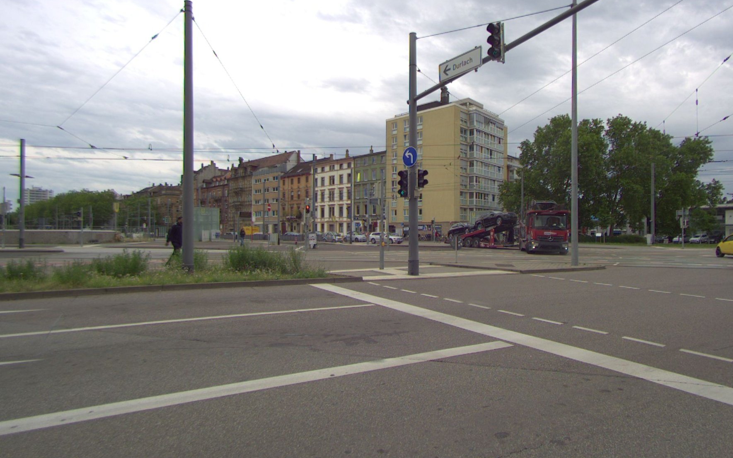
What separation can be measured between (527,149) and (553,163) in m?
9.19

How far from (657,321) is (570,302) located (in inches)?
69.2

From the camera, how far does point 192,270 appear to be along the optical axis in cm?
1093

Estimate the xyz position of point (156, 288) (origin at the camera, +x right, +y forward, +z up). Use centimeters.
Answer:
(-444, 873, -121)

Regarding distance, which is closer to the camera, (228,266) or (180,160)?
(180,160)

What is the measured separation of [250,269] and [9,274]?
5.49 meters

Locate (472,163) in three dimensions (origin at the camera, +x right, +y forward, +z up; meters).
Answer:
(18.78, 71.94, 11.21)

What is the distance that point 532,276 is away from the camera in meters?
12.1

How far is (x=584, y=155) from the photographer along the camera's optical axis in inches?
2292

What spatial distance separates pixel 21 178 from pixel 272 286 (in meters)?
28.8

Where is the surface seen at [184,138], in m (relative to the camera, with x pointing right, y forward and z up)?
(-4.82, 10.90, 2.29)

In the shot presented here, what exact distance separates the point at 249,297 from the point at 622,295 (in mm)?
8049

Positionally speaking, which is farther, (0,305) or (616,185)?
(616,185)

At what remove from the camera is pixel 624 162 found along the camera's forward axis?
6289cm

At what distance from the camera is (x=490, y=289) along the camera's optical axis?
9550mm

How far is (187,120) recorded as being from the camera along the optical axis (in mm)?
10977

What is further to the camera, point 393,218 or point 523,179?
point 393,218

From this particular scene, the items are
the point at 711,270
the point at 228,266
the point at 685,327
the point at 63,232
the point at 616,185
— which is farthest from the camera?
the point at 616,185

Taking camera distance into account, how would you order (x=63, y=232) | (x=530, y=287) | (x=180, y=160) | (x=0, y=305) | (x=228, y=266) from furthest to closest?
(x=63, y=232) > (x=228, y=266) > (x=180, y=160) > (x=530, y=287) > (x=0, y=305)

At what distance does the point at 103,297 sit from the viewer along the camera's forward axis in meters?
7.76

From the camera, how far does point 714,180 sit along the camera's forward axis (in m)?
65.1

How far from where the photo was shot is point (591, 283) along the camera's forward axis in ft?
35.7

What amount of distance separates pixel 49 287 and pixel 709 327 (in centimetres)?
1169
